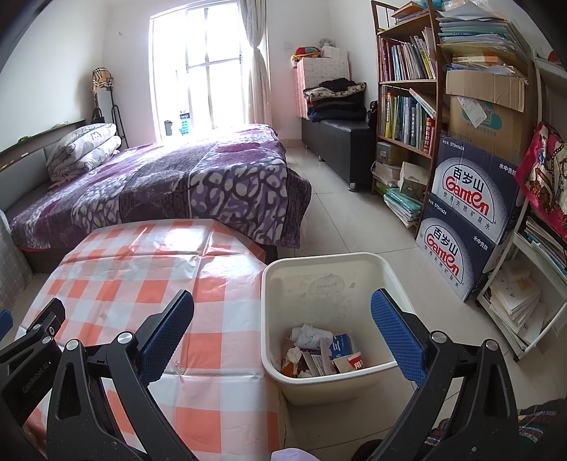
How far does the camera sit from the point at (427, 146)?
672 millimetres
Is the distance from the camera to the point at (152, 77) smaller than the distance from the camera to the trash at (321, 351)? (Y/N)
N
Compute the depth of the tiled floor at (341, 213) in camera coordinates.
1056 millimetres
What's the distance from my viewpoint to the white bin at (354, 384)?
244 millimetres
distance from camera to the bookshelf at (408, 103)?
761 millimetres
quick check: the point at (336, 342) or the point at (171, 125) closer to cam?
The point at (336, 342)
